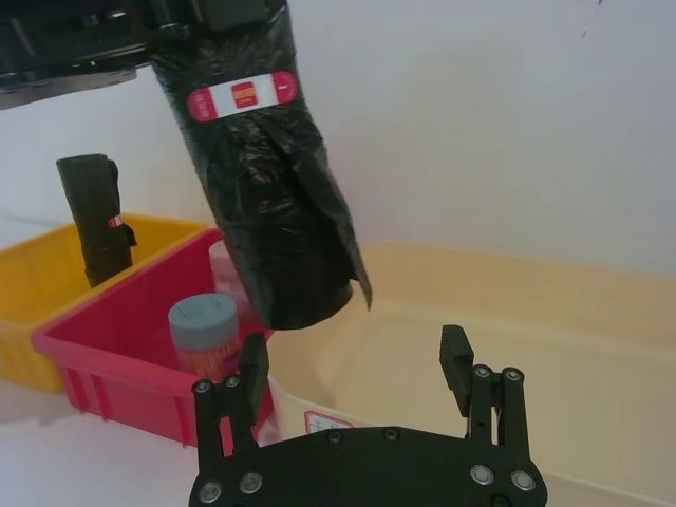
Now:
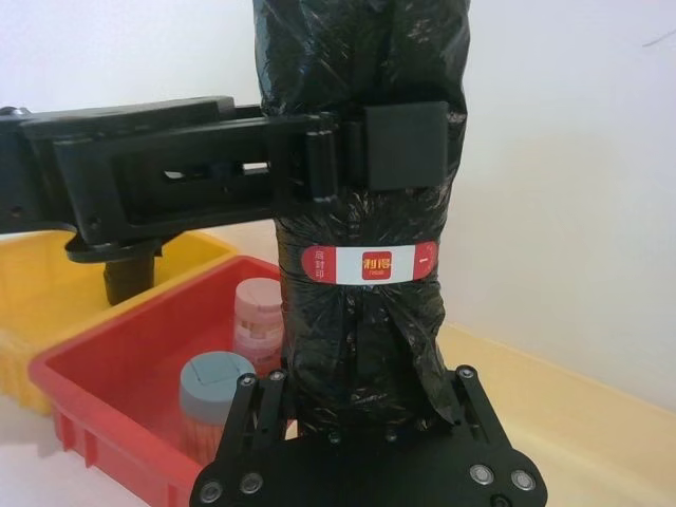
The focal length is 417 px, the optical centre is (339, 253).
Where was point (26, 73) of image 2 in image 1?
out of view
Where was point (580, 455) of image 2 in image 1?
[545, 327]
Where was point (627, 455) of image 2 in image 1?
[583, 315]
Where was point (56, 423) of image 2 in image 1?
[68, 391]
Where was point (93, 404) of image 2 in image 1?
[95, 353]
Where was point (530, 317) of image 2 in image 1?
[480, 222]
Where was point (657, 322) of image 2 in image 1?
[586, 196]
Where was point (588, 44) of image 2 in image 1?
out of view
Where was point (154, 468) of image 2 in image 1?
[159, 386]
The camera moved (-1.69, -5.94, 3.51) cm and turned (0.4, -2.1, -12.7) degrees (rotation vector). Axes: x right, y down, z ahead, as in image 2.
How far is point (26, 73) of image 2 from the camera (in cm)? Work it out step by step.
In image 1: out of view, so can't triangulate
Depth by eye ≈ 62.1 cm
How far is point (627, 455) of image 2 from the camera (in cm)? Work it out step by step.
In image 1: (583, 315)
Lens distortion: small
With the camera's turn undone = (583, 315) rotated by (-0.4, 2.1, 12.7) degrees = (584, 374)
Parallax in y = 374 − 455 = -81 px
Pixels from centre = 374 − 253 = 121 px
Depth = (focal length × move down − pixels from centre × move ahead) ÷ parallax = (417 × (-5.94) − 121 × 3.51) ÷ (-81) = (-2476.98 − 424.71) ÷ (-81) = -2901.69 ÷ (-81) = 35.8 cm
